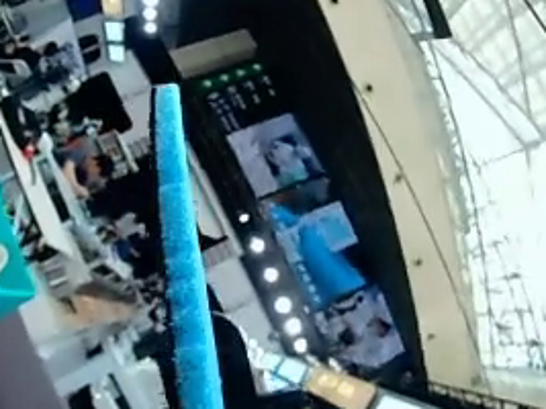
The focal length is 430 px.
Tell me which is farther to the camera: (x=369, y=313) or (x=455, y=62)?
(x=369, y=313)

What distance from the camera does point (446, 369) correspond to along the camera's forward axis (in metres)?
5.866

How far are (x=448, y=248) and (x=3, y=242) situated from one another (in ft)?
20.380

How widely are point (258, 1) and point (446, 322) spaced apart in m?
6.018

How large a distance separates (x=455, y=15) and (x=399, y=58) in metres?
1.127

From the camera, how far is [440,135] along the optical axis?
6.095 metres

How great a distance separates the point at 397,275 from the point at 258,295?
2.185 m

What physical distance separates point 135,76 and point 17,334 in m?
6.820

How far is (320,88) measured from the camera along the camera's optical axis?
6.712 m

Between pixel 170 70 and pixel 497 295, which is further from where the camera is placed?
pixel 170 70

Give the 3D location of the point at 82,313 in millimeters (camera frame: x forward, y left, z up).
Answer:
(2938, 1422, -777)

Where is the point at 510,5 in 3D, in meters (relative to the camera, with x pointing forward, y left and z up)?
(4.506, -2.993, 2.715)

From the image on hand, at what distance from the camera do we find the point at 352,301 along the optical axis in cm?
659.0

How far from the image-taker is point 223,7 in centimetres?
717.5

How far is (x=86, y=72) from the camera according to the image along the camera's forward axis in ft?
20.937

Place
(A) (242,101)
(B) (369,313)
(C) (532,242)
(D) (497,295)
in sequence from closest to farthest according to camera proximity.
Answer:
(C) (532,242)
(D) (497,295)
(B) (369,313)
(A) (242,101)

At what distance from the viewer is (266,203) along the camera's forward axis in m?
6.904

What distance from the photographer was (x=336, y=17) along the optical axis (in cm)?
575.6

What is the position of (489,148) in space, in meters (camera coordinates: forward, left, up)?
(5.384, -2.933, 0.908)

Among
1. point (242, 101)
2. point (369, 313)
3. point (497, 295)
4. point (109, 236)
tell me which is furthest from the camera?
point (242, 101)

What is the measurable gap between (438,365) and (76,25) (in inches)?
301.05

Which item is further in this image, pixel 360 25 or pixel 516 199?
pixel 360 25

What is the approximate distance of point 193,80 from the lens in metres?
7.088
